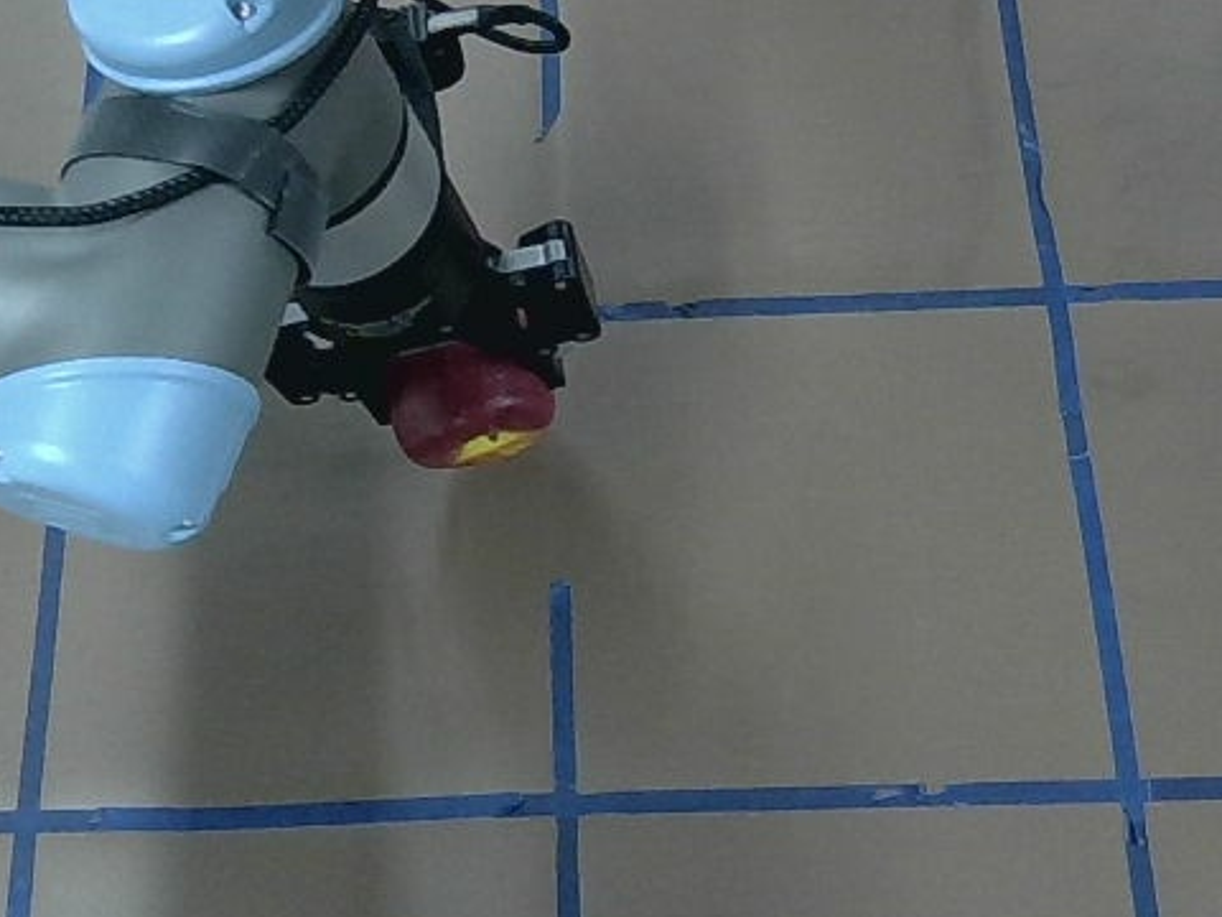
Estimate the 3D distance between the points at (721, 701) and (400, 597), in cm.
15.5
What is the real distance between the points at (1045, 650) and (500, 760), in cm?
25.0
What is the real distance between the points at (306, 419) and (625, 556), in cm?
17.0
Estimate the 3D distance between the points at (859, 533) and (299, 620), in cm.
26.4
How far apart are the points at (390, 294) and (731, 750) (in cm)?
28.7
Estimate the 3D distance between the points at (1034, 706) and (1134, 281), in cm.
22.0
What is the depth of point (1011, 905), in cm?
75.7
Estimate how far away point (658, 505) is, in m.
0.836
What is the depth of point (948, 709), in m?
0.796
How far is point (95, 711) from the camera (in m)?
0.812
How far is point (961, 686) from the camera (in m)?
0.798
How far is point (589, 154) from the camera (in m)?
0.921
